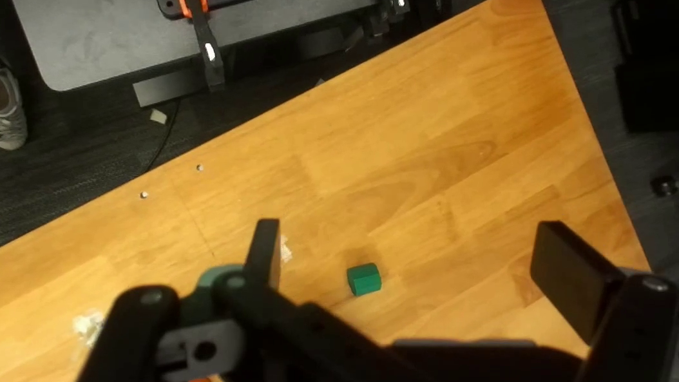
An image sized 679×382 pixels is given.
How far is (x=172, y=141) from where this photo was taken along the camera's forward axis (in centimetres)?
125.2

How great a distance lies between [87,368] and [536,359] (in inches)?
3.34

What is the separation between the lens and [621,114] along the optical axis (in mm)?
1604

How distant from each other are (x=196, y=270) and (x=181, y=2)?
13.36 inches

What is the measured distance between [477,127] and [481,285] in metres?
0.24

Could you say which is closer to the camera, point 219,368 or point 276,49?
point 219,368

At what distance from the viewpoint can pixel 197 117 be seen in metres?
1.26

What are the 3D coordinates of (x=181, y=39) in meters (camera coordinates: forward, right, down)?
(0.530, -0.180, -0.173)

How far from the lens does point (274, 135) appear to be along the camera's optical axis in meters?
0.64

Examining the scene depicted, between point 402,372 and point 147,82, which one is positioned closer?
point 402,372

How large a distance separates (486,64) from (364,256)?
0.33 meters

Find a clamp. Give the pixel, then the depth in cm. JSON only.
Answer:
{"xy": [205, 33], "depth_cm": 50.0}

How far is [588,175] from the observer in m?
0.76

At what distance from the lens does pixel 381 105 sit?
26.33 inches

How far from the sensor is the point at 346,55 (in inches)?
53.06

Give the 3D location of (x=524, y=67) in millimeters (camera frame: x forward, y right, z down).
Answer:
(714, 275, -183)

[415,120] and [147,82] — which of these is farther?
[147,82]

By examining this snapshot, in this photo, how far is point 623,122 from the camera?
1.61m
